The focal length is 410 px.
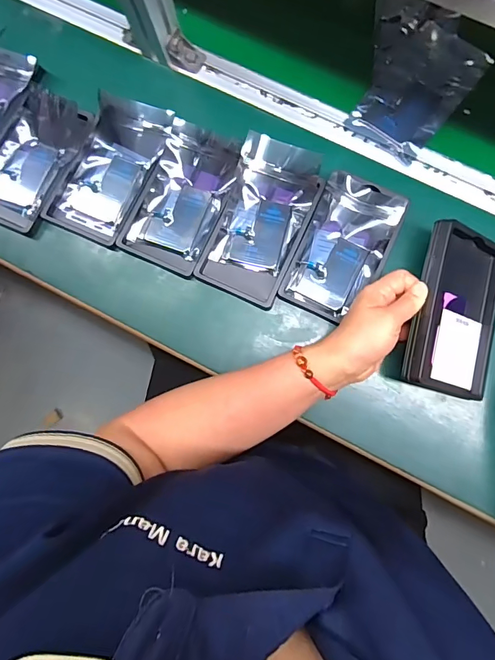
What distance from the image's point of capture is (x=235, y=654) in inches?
7.88

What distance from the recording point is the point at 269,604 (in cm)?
21.6

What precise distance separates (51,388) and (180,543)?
113.9 cm

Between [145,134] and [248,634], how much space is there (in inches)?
17.75

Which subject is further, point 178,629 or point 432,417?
point 432,417

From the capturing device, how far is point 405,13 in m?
0.449

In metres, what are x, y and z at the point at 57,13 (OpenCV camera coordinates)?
(-0.242, -0.405, 0.485)

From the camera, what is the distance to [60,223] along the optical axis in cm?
46.3

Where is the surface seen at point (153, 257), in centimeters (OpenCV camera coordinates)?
(-10.1, -8.3, 45.0)

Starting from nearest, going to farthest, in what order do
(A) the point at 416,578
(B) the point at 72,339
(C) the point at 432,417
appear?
(A) the point at 416,578 < (C) the point at 432,417 < (B) the point at 72,339

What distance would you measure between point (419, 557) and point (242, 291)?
273mm

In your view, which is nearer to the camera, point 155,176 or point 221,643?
point 221,643

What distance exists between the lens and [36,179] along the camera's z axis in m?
0.466

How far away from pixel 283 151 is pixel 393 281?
18.5 centimetres

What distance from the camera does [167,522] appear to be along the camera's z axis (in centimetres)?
25.7

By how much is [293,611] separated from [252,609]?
2.8 cm

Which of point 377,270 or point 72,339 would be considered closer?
point 377,270

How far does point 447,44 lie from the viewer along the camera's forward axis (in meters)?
0.437

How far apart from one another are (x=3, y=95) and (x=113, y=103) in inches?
5.58

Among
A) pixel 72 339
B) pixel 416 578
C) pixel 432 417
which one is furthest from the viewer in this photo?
pixel 72 339

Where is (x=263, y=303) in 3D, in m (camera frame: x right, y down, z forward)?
(0.019, -0.032, 0.438)

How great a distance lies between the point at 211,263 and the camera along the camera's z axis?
0.447 meters

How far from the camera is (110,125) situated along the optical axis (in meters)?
0.460
